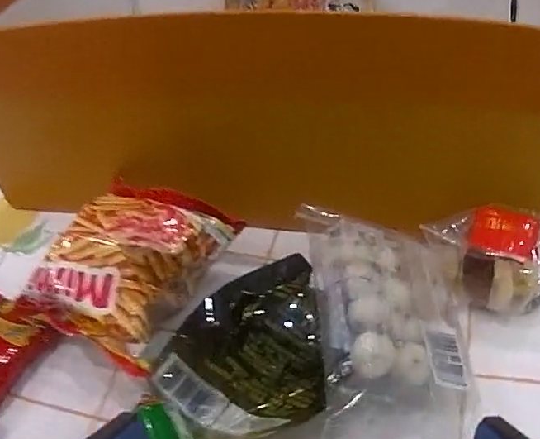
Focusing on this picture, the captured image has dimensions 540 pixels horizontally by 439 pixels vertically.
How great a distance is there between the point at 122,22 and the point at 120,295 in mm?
110

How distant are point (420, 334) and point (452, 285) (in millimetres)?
43

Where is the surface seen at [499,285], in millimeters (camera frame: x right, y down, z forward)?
(92, 26, 236)

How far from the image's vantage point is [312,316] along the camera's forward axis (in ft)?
0.741

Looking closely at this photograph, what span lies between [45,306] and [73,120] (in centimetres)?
9.2

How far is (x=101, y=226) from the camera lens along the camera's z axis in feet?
0.815

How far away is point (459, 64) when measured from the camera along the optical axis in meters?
0.220

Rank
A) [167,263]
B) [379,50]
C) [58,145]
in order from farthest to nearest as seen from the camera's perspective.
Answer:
1. [58,145]
2. [167,263]
3. [379,50]

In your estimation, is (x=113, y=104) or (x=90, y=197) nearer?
(x=113, y=104)

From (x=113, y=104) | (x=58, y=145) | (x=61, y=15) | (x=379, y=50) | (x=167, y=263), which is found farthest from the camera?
(x=61, y=15)

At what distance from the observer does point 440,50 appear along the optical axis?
0.219 meters

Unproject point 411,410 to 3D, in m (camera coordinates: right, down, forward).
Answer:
(0.054, 0.073, 0.225)

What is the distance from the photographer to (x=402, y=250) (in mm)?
246

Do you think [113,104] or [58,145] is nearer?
[113,104]

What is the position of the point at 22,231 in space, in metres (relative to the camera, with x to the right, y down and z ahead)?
(-0.138, 0.005, 0.327)

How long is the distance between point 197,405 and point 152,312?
0.132 feet

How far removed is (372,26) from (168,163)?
0.119 m

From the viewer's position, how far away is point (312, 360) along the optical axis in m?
0.220

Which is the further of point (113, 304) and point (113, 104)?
point (113, 104)

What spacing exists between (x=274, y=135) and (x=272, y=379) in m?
0.103

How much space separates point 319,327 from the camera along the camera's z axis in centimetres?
22.3

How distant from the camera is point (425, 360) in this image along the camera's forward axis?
20.9 cm

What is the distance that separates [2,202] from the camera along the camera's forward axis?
13.70 inches
